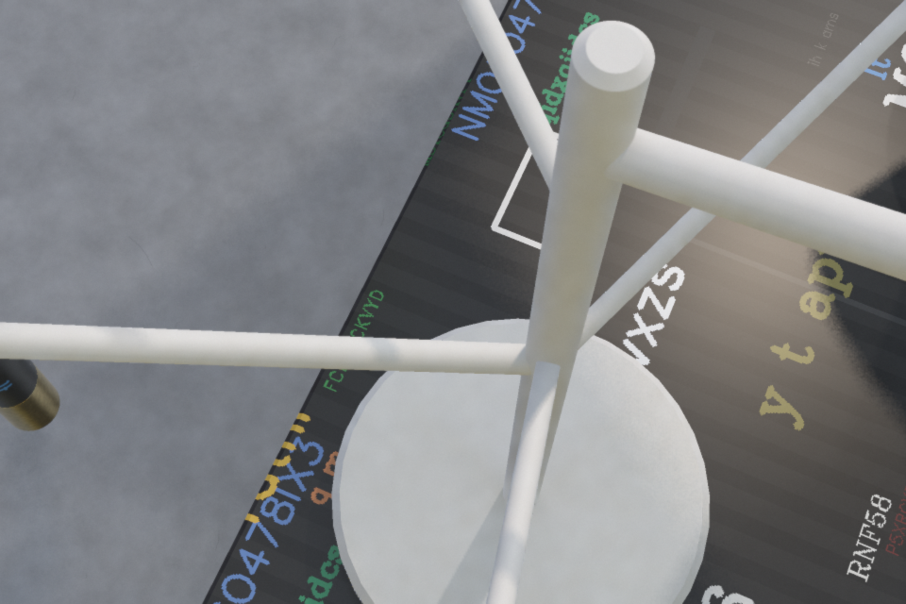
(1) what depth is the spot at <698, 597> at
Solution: approximately 46.2 cm
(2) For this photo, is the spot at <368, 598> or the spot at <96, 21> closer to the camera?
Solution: the spot at <368, 598>
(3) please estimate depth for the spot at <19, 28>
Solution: approximately 148.6 cm
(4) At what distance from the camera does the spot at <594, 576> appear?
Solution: approximately 45.0 cm
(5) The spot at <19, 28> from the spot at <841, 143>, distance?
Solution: approximately 118.3 cm
